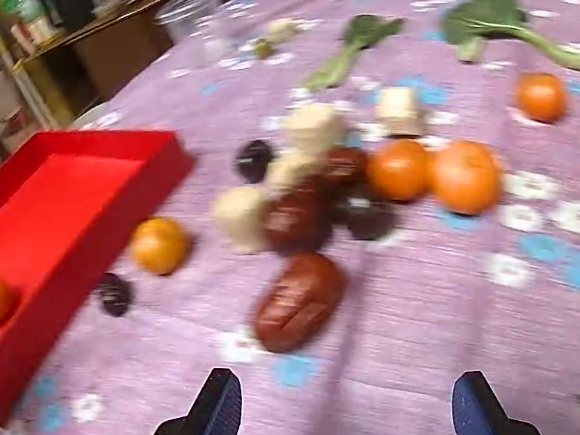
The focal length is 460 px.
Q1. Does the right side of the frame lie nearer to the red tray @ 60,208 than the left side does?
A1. no

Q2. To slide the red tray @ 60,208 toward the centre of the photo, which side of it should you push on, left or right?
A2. left

